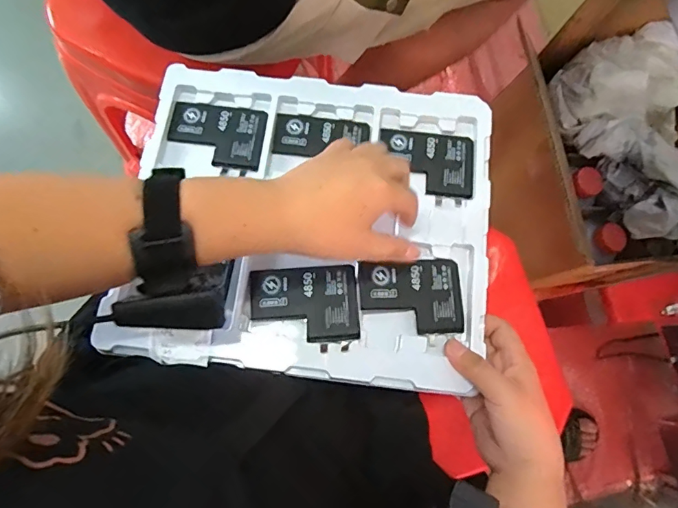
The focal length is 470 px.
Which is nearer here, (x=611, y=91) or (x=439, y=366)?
(x=439, y=366)

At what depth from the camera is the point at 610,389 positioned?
0.987 m

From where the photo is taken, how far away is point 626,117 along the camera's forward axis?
759mm

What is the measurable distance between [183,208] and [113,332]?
154 millimetres

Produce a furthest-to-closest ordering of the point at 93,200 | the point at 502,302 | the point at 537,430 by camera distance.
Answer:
the point at 502,302
the point at 537,430
the point at 93,200

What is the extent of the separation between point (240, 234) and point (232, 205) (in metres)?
0.019

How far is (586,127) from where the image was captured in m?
0.772

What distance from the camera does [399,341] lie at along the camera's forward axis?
401mm

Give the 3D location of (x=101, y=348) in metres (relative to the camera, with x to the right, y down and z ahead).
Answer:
(-0.189, 0.075, 0.372)

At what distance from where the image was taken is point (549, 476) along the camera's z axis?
1.076 ft

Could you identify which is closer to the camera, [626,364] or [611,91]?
[611,91]

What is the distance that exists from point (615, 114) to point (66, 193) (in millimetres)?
807

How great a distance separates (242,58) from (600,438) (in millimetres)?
1003

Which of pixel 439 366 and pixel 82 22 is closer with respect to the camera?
pixel 439 366

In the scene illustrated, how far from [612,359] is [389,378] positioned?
0.820 meters

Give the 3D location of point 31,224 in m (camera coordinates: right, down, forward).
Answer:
(-0.163, -0.015, 0.247)

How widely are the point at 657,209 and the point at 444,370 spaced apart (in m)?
0.561

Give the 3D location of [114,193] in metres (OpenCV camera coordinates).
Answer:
(-0.129, -0.035, 0.269)

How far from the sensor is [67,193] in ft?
0.843

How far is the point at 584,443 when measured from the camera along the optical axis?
0.931 metres

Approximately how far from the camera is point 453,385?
38.5 centimetres

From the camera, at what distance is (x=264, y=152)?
0.438 meters

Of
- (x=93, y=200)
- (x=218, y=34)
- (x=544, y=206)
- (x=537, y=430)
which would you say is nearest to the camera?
(x=93, y=200)
